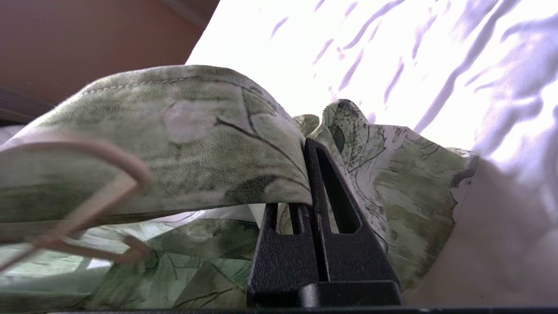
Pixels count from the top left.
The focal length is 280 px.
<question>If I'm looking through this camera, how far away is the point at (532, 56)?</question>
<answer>9.6 inches</answer>
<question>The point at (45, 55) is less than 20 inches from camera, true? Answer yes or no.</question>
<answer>No</answer>
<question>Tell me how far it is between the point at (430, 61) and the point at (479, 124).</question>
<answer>3.5 inches</answer>
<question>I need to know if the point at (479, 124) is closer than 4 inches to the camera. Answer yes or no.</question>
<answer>No</answer>
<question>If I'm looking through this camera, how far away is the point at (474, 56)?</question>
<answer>10.8 inches</answer>
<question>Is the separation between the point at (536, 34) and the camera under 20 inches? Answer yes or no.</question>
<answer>Yes</answer>
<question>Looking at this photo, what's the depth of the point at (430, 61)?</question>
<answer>12.0 inches</answer>
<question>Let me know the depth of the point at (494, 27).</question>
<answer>10.6 inches</answer>
